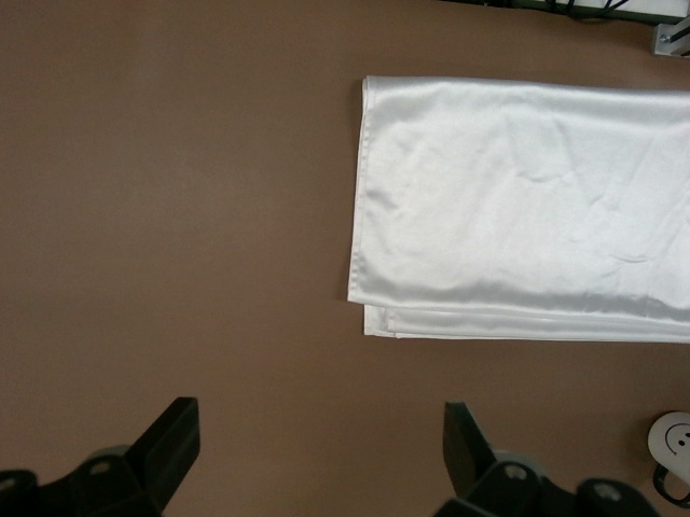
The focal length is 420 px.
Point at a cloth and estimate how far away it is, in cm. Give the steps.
Location: (523, 207)
Endpoints: (518, 338), (523, 81)
Size in pixels = sqrt((523 - 518)**2 + (338 - 81)**2) = 257 px
True size ~ 35.9 cm
Distance = focal length * true size / size in pixels = 420 * 35.9 / 257 = 58.7 cm
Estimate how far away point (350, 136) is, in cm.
57.7
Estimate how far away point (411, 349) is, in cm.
60.2
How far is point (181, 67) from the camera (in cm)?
56.2
